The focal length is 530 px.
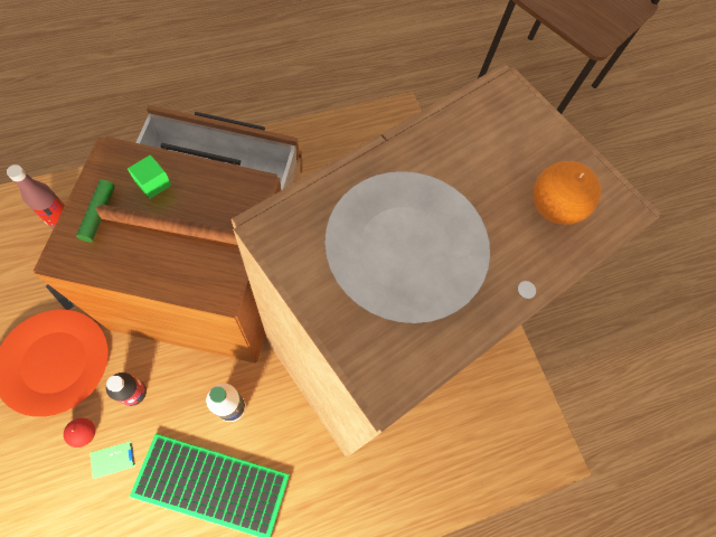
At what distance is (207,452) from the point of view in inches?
44.06

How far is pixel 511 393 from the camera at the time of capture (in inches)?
48.58

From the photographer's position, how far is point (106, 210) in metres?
0.907

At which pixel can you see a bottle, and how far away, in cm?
[37,196], 115.4 cm

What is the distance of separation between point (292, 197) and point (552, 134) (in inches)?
15.46

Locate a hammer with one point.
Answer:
[142, 219]

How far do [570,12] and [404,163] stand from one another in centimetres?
161.6

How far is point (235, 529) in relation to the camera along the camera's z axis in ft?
3.510

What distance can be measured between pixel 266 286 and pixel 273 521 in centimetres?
62.2

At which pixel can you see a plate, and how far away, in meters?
(52, 363), 1.172 meters

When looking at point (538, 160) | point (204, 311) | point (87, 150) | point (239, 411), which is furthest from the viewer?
point (87, 150)

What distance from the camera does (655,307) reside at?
6.650ft

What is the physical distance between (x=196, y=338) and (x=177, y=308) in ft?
0.699

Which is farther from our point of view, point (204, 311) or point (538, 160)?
point (204, 311)

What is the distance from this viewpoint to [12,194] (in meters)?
1.322

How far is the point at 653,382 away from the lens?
191.3 cm

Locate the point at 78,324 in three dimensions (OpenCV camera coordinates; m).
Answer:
(-0.637, 0.129, 1.201)

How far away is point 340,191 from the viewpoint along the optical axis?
0.708 metres

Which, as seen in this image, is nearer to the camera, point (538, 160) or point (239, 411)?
point (538, 160)

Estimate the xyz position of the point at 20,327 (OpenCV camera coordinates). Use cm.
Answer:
(-75.9, 13.2, 118.5)
